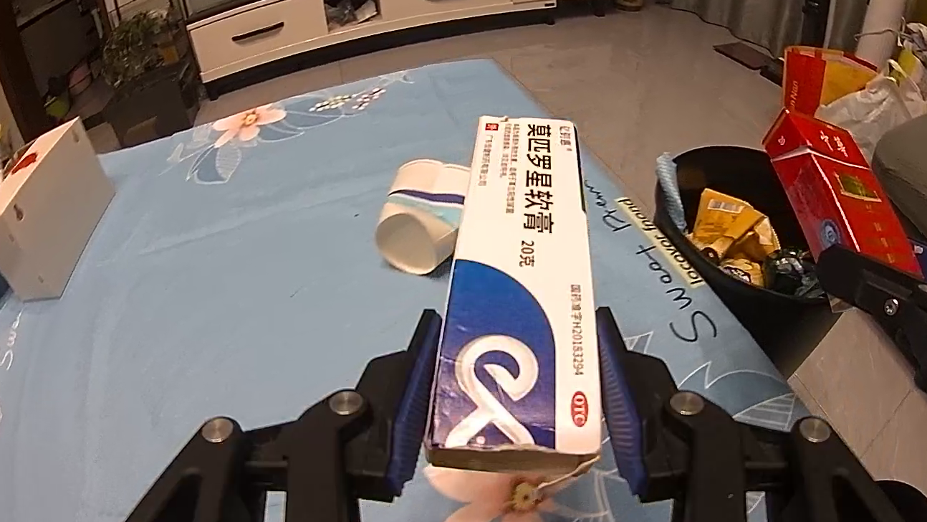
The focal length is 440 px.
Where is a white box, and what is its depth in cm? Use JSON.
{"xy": [518, 363], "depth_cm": 10.4}
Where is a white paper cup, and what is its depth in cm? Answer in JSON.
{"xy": [418, 224], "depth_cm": 28.8}
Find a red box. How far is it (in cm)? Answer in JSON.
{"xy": [840, 204], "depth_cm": 13.9}
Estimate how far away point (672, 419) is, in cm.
7.0
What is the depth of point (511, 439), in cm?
8.9
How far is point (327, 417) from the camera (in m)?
0.069
